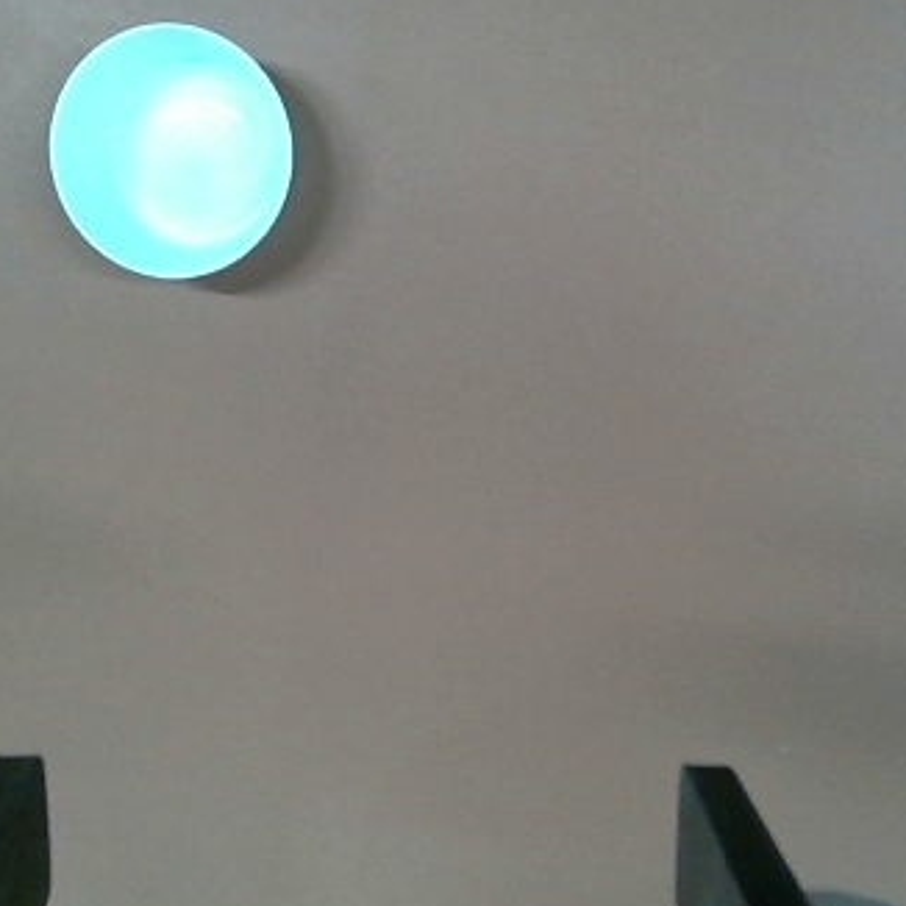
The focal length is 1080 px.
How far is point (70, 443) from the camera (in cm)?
59.0
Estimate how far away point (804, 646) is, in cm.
57.1
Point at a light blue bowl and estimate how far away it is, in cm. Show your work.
Location: (168, 143)
Edges: (170, 23), (170, 276)
Span in pixels = 276 - 23 = 253 px
Real span ≈ 12.1 cm
Distance = focal length · real span / span in pixels = 1080 · 12.1 / 253 = 51.7 cm
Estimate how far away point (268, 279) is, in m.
0.566
